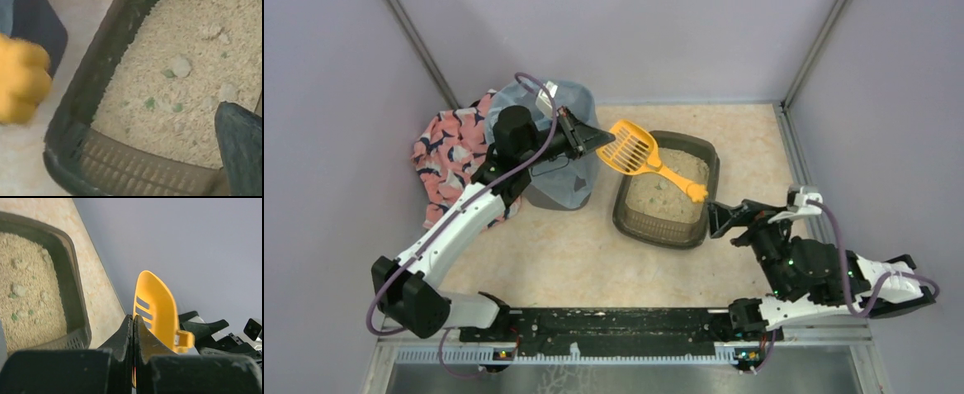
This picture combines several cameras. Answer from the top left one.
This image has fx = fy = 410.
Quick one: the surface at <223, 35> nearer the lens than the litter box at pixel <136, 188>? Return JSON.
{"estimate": false}
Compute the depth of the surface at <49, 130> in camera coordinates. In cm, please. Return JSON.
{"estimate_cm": 49}
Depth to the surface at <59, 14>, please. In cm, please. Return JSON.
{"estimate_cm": 72}
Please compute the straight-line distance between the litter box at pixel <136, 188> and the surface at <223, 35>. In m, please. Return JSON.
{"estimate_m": 0.23}
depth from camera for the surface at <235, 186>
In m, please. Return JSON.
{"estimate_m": 0.13}
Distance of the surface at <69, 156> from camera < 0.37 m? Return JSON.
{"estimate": false}
